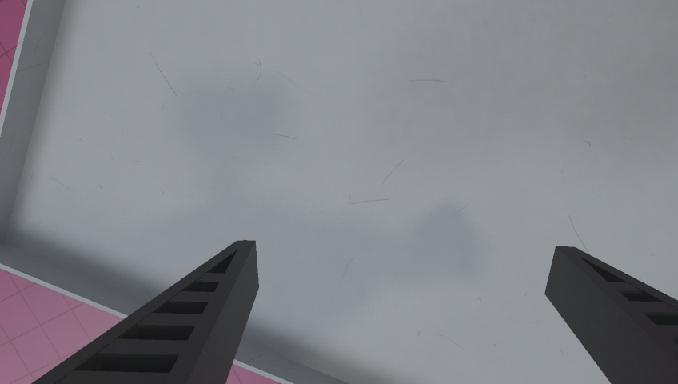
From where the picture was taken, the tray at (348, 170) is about one hundred sixty-six millimetres away.
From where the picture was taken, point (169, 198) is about one hundred seventy-four millimetres away.
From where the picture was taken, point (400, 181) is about one hundred sixty-five millimetres away.
